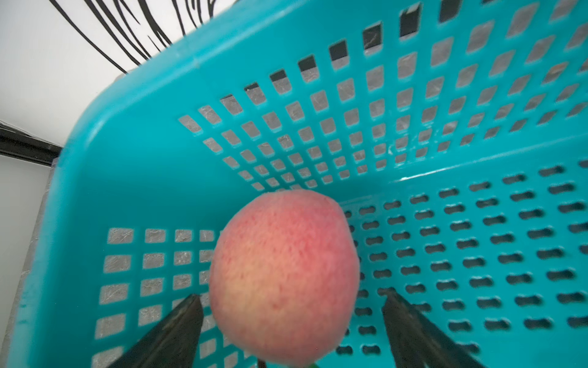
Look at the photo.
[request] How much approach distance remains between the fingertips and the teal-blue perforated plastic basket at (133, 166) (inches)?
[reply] Estimated 0.8 inches.
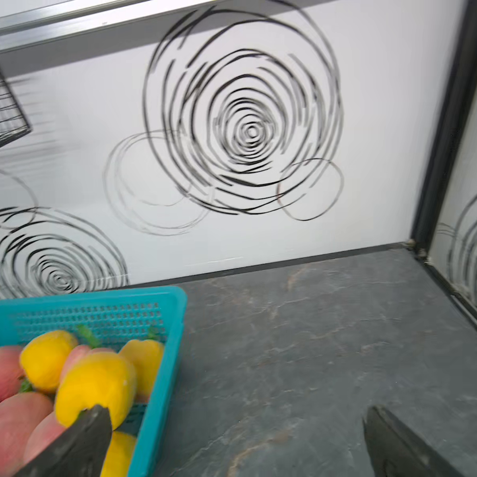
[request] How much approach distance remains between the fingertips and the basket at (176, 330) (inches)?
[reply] Estimated 7.0 inches.
